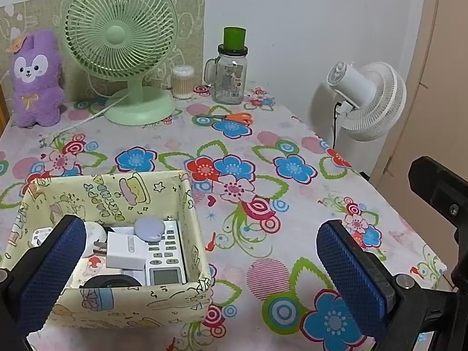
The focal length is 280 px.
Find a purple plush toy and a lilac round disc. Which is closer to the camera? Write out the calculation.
Purple plush toy: at (36, 80), depth ≈ 53.3 cm
Lilac round disc: at (150, 228), depth ≈ 32.2 cm
Comparison: 32.2 < 53.3
Answer: lilac round disc
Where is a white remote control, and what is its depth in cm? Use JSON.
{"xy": [167, 254], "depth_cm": 30.1}
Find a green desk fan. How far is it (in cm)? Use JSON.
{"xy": [124, 43], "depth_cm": 45.5}
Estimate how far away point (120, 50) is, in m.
0.461
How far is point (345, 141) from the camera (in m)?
1.185
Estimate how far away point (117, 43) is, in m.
0.450
